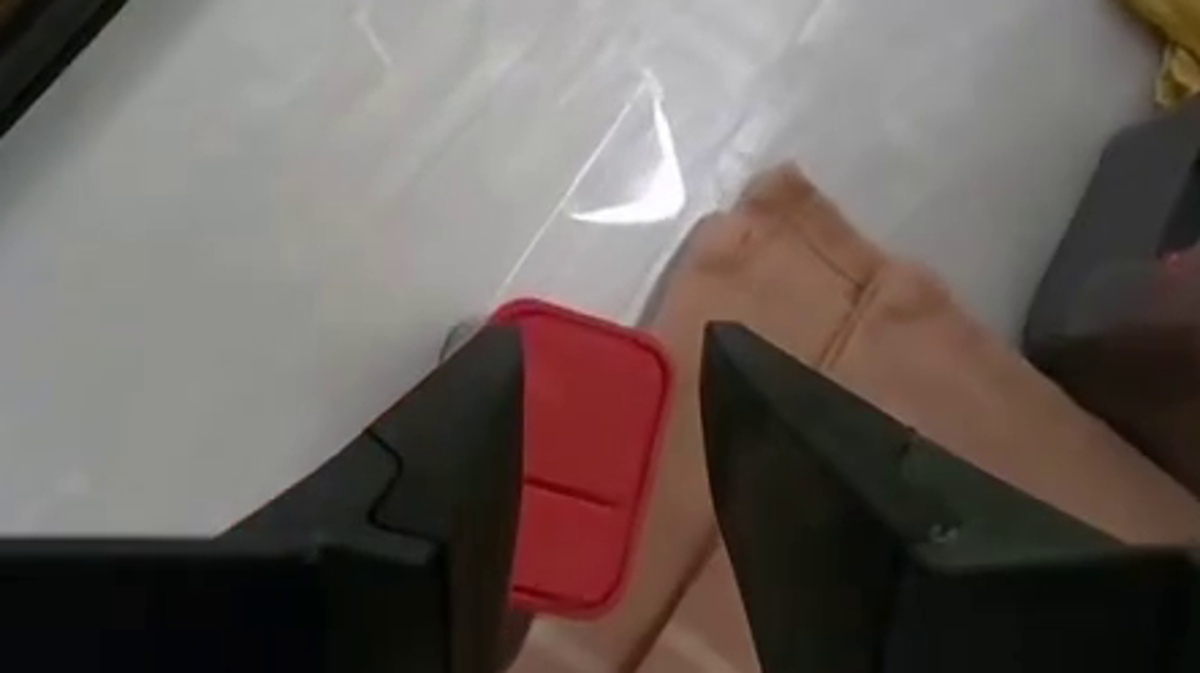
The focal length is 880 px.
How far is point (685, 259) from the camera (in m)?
0.291
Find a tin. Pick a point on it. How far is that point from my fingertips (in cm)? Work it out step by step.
Where the fingertips would meet: at (622, 368), depth ~ 11.0 cm
Tin: at (576, 454), depth ~ 20.2 cm
Ahead = object depth - fingertip depth = 20.2 - 11.0 = 9.2 cm
Right of the fingertips ~ -0.2 cm
Down from the fingertips ~ 3.6 cm
Total distance = sqrt(ahead**2 + right**2 + down**2) = sqrt(9.2**2 + (-0.2)**2 + 3.6**2) = 9.9 cm
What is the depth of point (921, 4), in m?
0.340
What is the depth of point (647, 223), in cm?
30.1
